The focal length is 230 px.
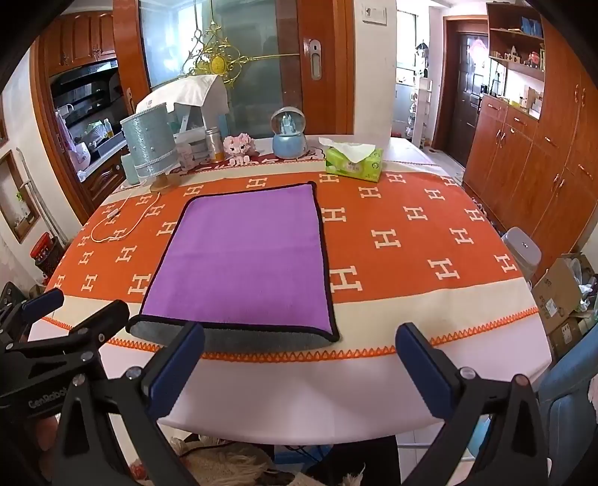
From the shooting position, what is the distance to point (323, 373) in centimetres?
23.6

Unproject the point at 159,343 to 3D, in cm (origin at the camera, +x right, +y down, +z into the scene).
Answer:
(-19.3, 11.8, 25.5)

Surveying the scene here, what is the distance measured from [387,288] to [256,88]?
2.696 ft

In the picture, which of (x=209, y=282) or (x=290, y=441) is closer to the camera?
(x=290, y=441)

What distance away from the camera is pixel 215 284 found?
0.323 metres

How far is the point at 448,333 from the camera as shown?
0.249 metres

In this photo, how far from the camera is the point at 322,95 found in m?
0.681

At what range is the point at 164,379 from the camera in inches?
2.65

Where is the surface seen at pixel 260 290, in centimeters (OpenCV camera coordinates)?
(-5.4, 4.6, 31.3)

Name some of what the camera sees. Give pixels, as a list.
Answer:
- grey stool [521, 250]

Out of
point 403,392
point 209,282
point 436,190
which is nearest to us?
point 403,392

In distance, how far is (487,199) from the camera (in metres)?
1.491

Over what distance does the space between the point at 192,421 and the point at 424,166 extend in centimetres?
78.6

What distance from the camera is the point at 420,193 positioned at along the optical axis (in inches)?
18.62

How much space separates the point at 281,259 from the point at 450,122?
3.494 m

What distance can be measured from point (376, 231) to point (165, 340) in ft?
1.239

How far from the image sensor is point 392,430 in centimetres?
18.4
